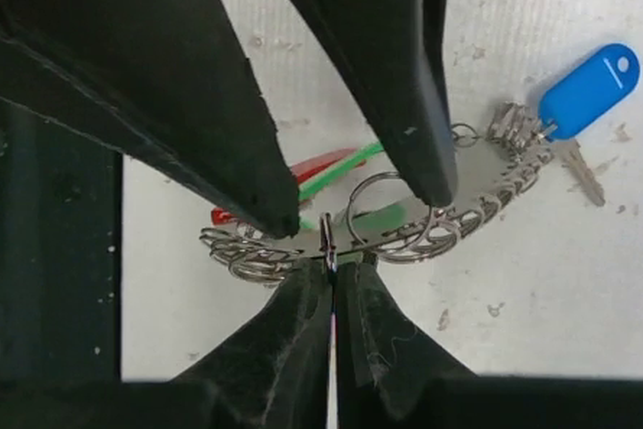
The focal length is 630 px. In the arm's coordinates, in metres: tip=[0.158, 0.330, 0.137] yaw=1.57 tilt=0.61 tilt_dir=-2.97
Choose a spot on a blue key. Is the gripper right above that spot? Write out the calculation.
Blue key: pixel (603, 78)
Going straight down, the gripper lands at: (372, 154)
Offset right in the picture ~ 0.091 m
Offset up in the picture ~ 0.035 m
Picture right, in the arm's axes = (cos(yaw), sin(yaw)) = (cos(1.57), sin(1.57)) = (0.001, 1.000)
Picture up, in the arm's axes = (-sin(yaw), cos(yaw)) = (-1.000, 0.001)
Move = offset right * picture right + offset up * picture up = 0.091 * (0.001, 1.000) + 0.035 * (-1.000, 0.001) = (-0.035, 0.091) m
Target = tip + move = (0.158, 0.330) + (-0.035, 0.091) = (0.123, 0.421) m
Distance to move = sqrt((-0.035)**2 + 0.091**2) = 0.097 m
Lined up (within 0.02 m)? 0.097 >= 0.02, so no
